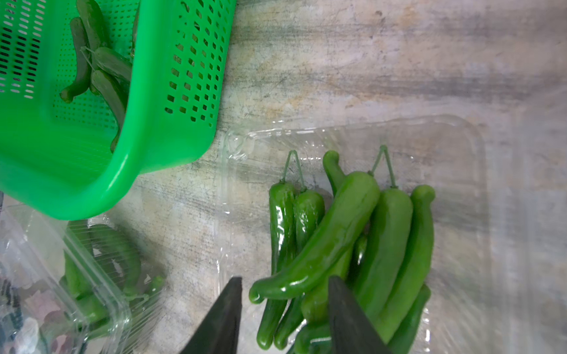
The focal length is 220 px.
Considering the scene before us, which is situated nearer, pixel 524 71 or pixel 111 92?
pixel 524 71

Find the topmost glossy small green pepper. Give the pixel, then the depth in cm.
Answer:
[335, 231], 10.7 cm

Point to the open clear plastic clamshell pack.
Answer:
(461,218)

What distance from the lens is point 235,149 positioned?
195 mm

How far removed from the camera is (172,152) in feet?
0.488

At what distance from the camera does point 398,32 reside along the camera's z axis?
147mm

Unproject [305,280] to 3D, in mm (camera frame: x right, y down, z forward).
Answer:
(10, 45, 106)

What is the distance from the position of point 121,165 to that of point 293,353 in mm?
120

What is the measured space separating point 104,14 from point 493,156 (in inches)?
15.84

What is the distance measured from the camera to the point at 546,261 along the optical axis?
12.0cm

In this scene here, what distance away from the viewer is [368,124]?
154 mm

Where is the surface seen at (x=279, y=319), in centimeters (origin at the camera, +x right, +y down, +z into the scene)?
(-0.2, 7.6, 13.1)

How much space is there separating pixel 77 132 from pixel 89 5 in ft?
0.449

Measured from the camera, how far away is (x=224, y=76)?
0.653 ft

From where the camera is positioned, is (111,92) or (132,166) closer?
(132,166)

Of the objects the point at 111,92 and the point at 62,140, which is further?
the point at 62,140

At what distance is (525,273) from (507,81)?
4.01 inches

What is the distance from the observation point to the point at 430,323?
5.51 inches

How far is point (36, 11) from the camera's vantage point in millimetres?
283
